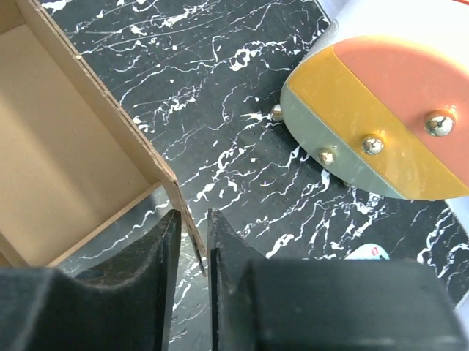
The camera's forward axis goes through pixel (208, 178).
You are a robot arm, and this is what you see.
What is the vector from the point where the gripper's fingertips close together to the metal knob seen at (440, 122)? Camera axes: x forward, y left, z up. Unit: cm. Answer: (12.2, -20.8, 6.6)
